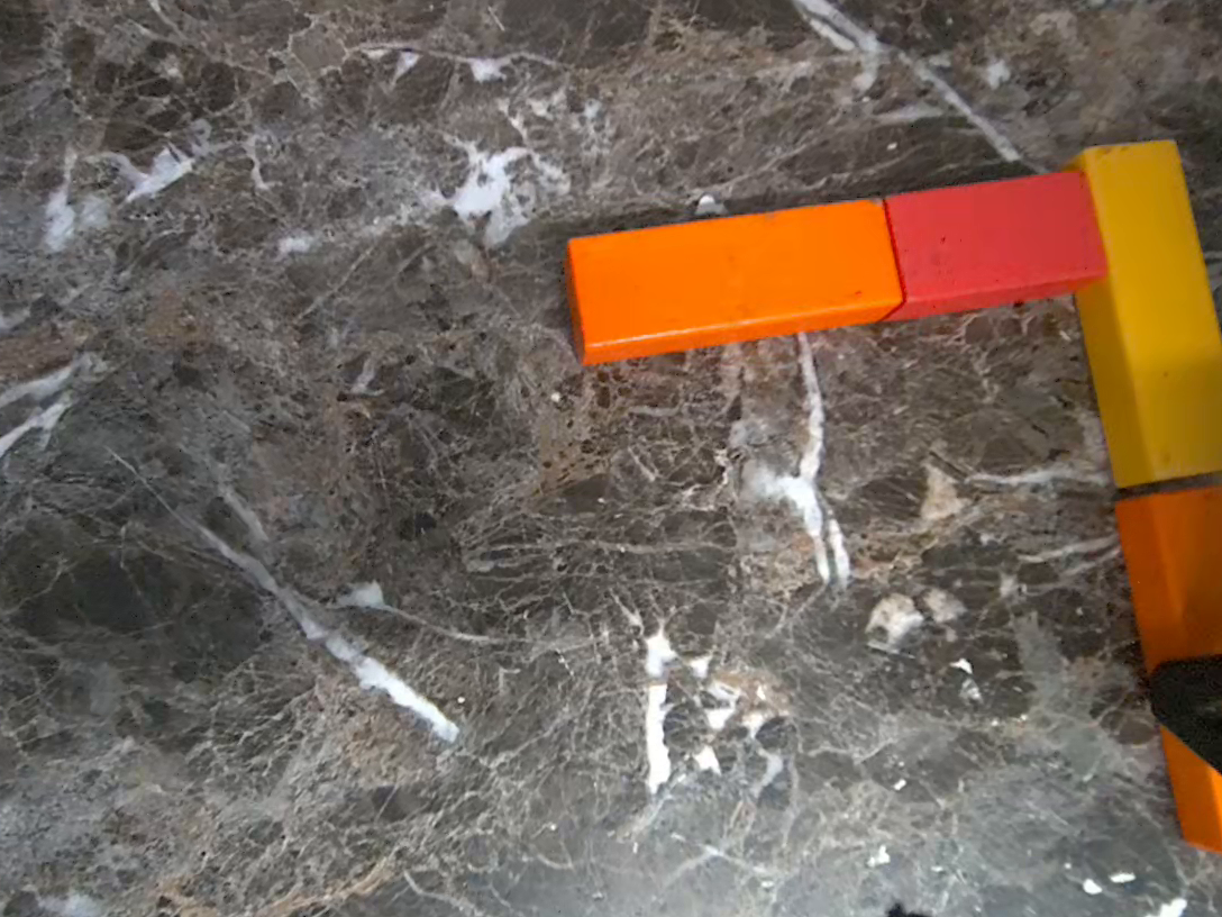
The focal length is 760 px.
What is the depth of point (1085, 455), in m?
0.220
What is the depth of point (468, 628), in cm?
20.1
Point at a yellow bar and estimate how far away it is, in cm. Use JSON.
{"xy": [1156, 352], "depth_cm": 20.9}
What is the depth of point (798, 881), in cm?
19.9
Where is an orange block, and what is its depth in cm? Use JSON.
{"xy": [684, 286], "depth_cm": 20.2}
